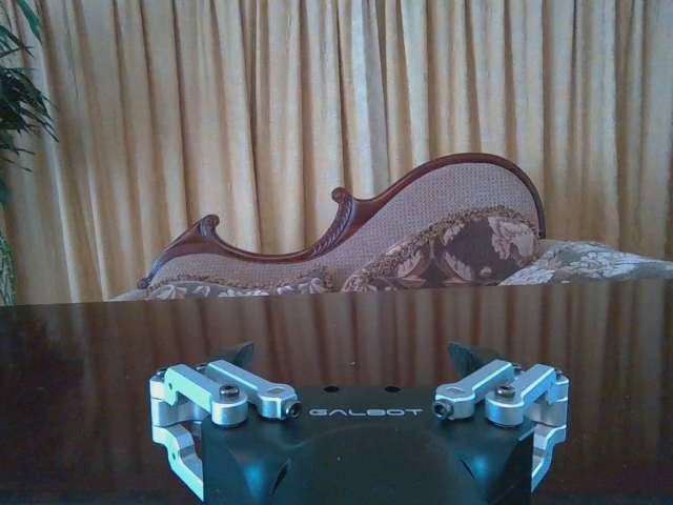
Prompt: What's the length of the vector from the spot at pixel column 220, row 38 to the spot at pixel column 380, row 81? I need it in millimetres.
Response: ~876 millimetres

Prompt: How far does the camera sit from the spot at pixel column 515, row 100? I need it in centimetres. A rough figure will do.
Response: ~212 centimetres

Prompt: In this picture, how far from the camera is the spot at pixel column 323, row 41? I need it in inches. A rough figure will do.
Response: ~84 inches

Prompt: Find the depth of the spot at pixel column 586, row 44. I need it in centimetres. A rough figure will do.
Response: ~208 centimetres

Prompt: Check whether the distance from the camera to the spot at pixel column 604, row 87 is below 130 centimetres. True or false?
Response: False

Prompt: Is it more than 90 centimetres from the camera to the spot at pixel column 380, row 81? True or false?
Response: True

